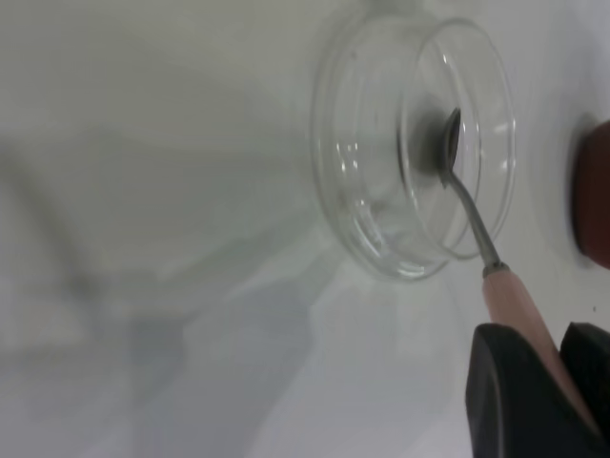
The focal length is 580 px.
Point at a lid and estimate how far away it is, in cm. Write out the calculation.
Location: (362, 219)
Opposite edges: (412, 21), (412, 280)
Span in pixels = 280 - 21 = 259 px
True span ≈ 9.5 cm
Depth = focal length × true span / span in pixels = 580 × 9.5 / 259 = 21.3 cm
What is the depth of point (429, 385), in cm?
22.9
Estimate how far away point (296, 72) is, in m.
0.171
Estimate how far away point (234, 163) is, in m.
0.154
